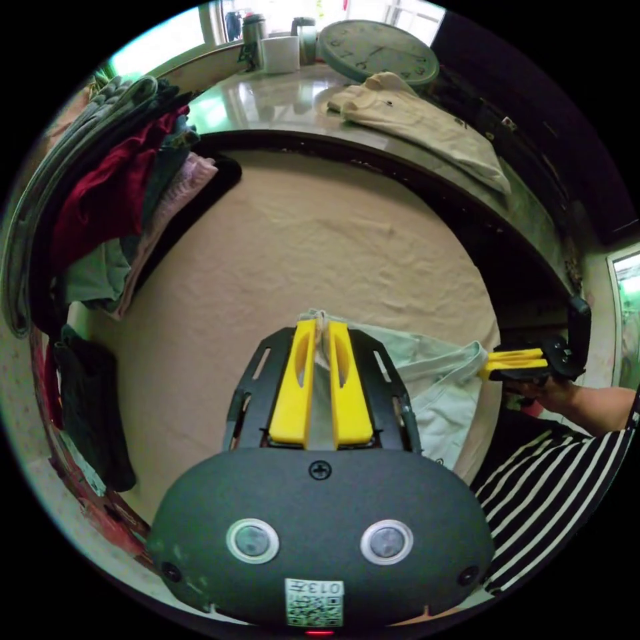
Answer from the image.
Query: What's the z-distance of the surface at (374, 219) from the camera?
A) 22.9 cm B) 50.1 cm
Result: A) 22.9 cm
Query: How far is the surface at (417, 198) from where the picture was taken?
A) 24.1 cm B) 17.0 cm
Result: A) 24.1 cm
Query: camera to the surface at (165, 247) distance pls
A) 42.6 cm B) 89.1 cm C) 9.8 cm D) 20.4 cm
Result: D) 20.4 cm
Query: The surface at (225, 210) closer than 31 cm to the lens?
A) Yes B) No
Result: A) Yes
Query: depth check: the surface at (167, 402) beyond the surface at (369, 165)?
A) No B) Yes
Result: A) No
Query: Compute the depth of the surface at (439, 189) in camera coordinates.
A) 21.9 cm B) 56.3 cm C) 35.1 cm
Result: A) 21.9 cm
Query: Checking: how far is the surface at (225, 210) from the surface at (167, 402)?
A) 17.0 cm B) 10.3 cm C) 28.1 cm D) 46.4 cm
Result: C) 28.1 cm
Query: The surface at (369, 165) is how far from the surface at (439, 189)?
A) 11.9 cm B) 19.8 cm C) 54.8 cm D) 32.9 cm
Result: A) 11.9 cm
